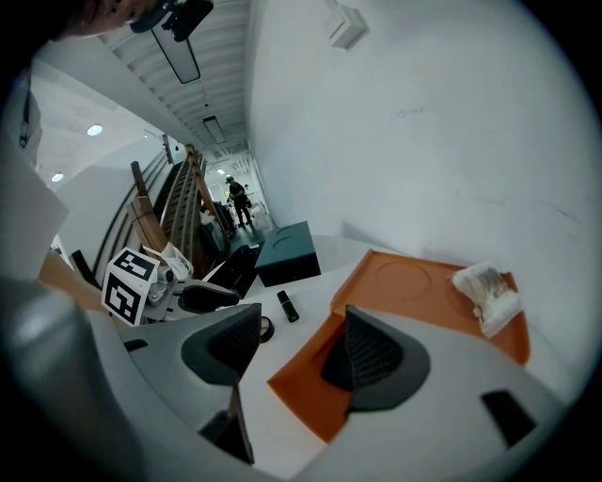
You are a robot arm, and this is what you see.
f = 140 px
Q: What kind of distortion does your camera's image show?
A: Fisheye distortion with dark corners
Q: Please tell me the depth of the black lipstick at pixel (285,307) as seen from the camera. Use centimeters.
A: Its depth is about 25.7cm.
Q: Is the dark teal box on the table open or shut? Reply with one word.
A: Shut
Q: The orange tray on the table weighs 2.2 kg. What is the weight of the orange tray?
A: The orange tray weighs 2.2 kg.
Q: Tell me how far into the scene the orange box at pixel (405,283) sits, measured from the camera. Use centimeters.
A: The depth is 16.9cm.
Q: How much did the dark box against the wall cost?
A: I can't tell its price from the image.
Q: Which object has the greater depth, point (424,279) or point (315,254)?
A: It's point (315,254).
